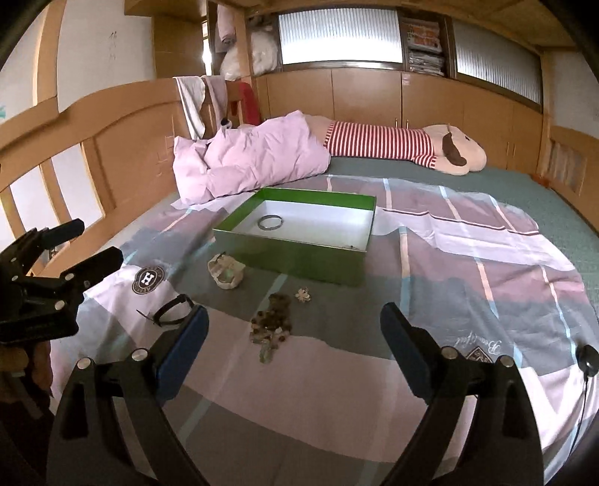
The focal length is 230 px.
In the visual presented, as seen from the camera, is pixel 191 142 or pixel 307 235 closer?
pixel 307 235

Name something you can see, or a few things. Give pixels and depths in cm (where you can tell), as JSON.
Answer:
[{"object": "black band", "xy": [170, 312]}, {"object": "green box", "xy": [299, 257], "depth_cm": 36.0}, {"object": "cord", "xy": [584, 399]}, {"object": "metal bangle", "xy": [270, 223]}, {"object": "small pale trinket", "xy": [303, 295], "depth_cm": 34.1}, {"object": "cream watch", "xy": [226, 274], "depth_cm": 37.1}]

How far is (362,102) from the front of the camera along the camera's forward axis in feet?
3.434

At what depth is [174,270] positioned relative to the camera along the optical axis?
40.0 cm

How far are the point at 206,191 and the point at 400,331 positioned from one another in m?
0.687

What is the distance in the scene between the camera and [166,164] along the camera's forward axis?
2.239ft

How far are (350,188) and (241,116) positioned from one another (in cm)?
81.9

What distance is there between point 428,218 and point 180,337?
0.568 metres

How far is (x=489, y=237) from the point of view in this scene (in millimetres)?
419

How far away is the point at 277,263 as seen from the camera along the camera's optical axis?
0.387m

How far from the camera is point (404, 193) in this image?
627 millimetres

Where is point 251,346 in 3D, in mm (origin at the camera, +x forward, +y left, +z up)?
(281, 60, -138)

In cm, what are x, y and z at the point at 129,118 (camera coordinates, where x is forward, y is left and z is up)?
(48.3, 50.4, 37.8)

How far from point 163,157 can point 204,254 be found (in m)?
0.469

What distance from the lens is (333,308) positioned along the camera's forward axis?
0.326 meters

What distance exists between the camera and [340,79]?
39.44 inches

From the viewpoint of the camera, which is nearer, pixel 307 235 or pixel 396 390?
pixel 396 390

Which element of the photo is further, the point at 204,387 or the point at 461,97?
the point at 461,97
